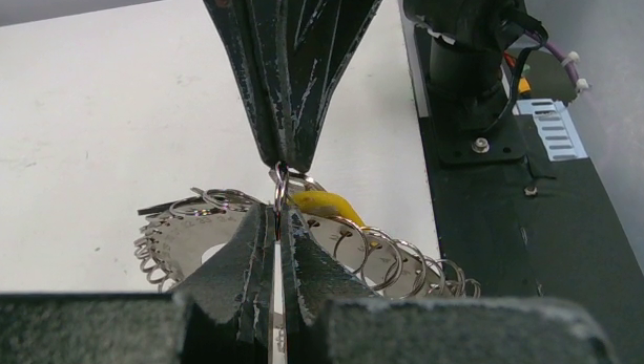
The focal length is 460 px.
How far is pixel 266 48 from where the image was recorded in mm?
121

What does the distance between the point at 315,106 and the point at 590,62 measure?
1.345ft

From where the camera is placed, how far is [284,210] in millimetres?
135

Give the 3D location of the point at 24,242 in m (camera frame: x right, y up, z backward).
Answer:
(-0.279, -0.058, -0.406)

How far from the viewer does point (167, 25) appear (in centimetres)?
58.5

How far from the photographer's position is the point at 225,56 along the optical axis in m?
0.528

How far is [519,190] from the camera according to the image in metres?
0.375

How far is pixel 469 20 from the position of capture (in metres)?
0.335

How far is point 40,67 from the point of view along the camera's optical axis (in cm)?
57.1

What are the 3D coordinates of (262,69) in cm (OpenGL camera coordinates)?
(-1.7, 3.1, -12.5)

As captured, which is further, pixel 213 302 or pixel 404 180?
pixel 404 180

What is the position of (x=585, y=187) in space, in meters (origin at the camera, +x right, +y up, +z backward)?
(0.203, -0.004, -0.369)

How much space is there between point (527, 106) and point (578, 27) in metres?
0.128

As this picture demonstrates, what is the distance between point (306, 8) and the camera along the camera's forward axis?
131 mm

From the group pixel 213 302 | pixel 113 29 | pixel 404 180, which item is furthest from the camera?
pixel 113 29

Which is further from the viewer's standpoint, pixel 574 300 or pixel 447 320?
pixel 574 300

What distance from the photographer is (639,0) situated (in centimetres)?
48.8

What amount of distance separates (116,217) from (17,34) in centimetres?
43.1

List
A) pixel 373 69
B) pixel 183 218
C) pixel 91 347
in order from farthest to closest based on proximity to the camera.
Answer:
pixel 373 69 > pixel 183 218 > pixel 91 347

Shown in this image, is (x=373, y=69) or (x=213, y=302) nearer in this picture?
(x=213, y=302)

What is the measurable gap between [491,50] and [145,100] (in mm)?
361

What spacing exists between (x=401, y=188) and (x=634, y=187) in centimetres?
17.3

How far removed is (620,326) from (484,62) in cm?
21.6
